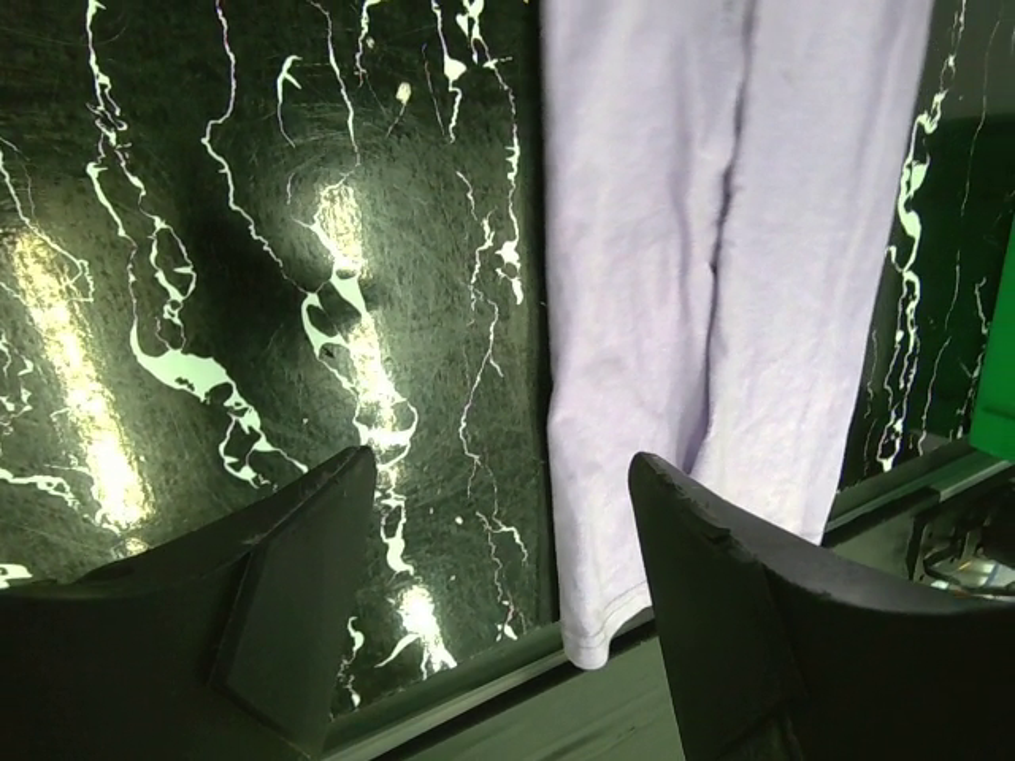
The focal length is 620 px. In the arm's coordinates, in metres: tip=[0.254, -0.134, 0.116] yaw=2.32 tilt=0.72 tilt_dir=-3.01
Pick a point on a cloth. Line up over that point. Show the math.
Cloth: at (727, 135)
Where the gripper would land: (377, 361)
Error right in the picture ≈ 0.157 m
Error up in the picture ≈ 0.091 m
Picture right, in the arm's axes = (cos(yaw), sin(yaw)) = (cos(2.32), sin(2.32)) = (-0.681, 0.732)
Picture up, in the arm's axes = (-sin(yaw), cos(yaw)) = (-0.732, -0.681)
Move = error right * picture right + error up * picture up = 0.157 * (-0.681, 0.732) + 0.091 * (-0.732, -0.681) = (-0.174, 0.053) m
New position = tip + move = (0.254, -0.134) + (-0.174, 0.053) = (0.080, -0.081) m
Length of the move = sqrt((-0.174)^2 + 0.053^2) = 0.182 m
Lined up before the move (within 0.02 m)? 0.182 >= 0.02, so no
